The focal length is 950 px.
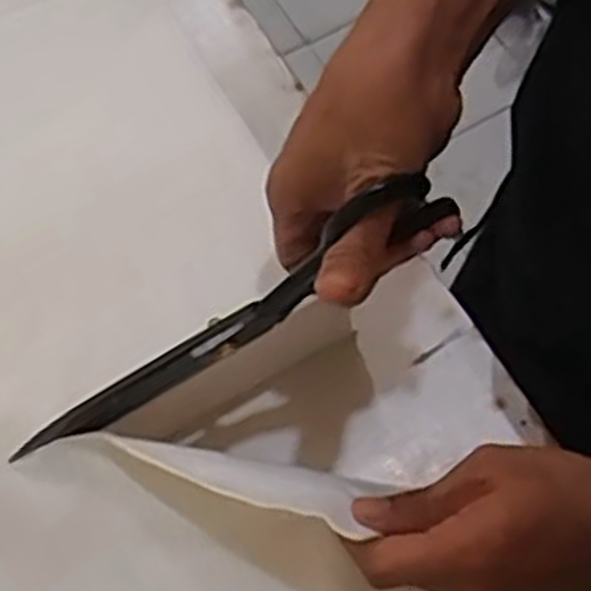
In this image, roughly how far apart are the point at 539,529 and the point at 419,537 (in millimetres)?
52

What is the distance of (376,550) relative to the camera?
42.6cm

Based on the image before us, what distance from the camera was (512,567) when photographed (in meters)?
0.41

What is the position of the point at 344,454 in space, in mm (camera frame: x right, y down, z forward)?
(29, 94, 562)

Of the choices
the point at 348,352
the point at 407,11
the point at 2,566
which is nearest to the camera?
the point at 407,11

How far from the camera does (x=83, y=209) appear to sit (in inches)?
21.26

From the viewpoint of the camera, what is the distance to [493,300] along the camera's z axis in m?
0.60

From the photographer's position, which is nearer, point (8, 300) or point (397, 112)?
point (397, 112)

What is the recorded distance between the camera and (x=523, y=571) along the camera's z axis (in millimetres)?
418

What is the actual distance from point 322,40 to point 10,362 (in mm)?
1314

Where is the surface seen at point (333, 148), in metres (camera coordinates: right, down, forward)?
(0.017, -0.065, 0.418)

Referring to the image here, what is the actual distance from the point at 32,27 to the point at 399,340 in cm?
30.3

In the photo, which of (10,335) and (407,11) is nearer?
(407,11)

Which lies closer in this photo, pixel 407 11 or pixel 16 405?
pixel 407 11

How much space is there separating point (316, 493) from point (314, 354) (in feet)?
0.47

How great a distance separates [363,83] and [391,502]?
0.19 meters

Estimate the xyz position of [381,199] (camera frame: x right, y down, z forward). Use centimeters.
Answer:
(3.8, -4.2, 41.5)

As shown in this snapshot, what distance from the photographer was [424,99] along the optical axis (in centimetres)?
41.5

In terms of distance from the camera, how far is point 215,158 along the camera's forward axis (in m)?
0.55

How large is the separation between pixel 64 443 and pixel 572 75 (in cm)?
35.7

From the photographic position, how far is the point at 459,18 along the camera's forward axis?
42.0 cm

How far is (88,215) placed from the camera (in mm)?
538

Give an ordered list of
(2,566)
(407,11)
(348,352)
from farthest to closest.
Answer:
1. (348,352)
2. (2,566)
3. (407,11)
